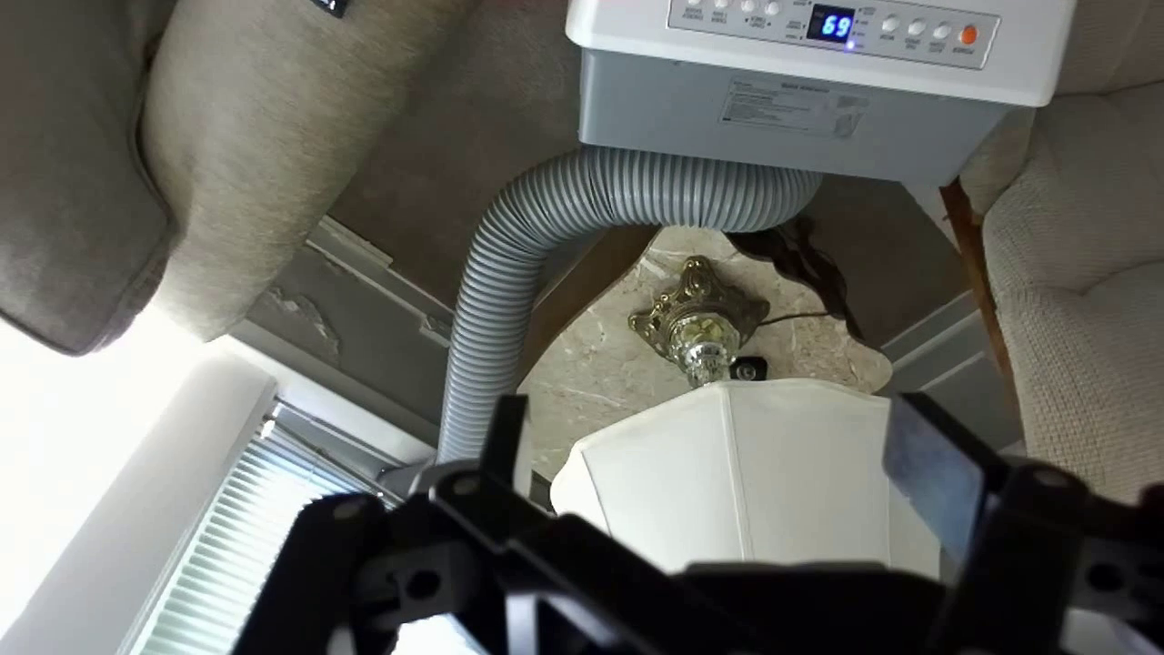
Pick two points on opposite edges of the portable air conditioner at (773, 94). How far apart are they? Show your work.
True size ≈ 47.0 cm
Opposite edges: (581, 94), (1053, 94)
Apparent size = 1053 - 581 = 472 px
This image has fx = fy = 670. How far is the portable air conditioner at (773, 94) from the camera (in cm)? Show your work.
Distance from the camera = focal length * true size / apparent size = 670 * 47.0 / 472 = 66.7 cm
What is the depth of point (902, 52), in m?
0.639
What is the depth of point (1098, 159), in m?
0.972
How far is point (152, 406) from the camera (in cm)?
117.3
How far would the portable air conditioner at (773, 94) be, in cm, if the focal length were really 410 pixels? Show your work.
Distance from the camera = focal length * true size / apparent size = 410 * 47.0 / 472 = 40.8 cm
